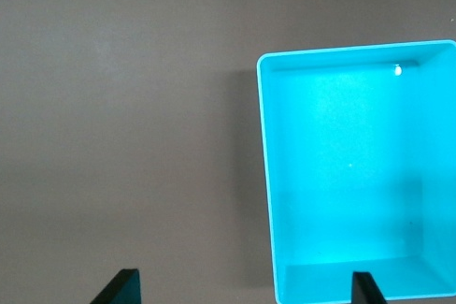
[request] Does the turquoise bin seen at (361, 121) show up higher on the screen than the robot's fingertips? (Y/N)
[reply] Y.
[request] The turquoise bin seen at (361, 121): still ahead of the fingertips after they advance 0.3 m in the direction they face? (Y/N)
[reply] Y
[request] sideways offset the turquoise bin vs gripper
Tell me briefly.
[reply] Something like 0.142 m to the right.
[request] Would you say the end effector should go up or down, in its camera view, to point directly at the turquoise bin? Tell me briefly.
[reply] Up, in its own frame.
